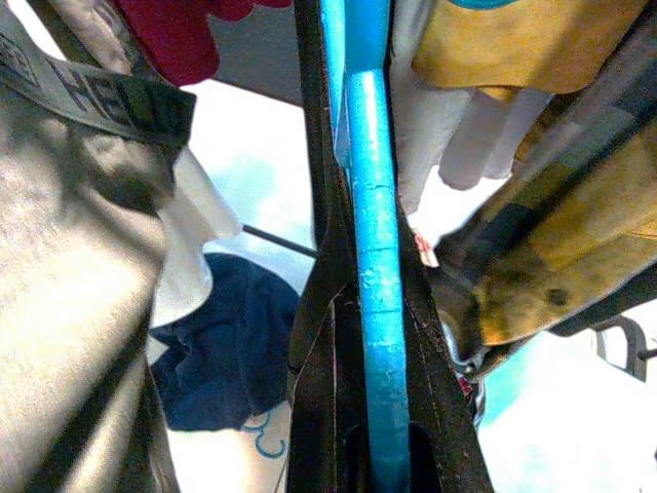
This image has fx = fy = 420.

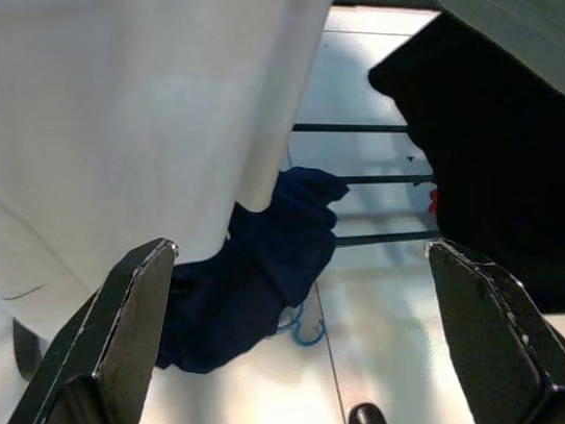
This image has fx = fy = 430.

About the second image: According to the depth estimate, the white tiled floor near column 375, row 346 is 0.782 m from the camera.
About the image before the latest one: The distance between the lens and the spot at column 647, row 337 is 0.773 m.
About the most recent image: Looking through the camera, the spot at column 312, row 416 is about 0.704 m away.
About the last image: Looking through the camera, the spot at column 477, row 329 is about 0.088 m away.
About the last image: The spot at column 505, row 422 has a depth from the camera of 0.078 m.
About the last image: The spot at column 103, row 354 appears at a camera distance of 0.069 m.
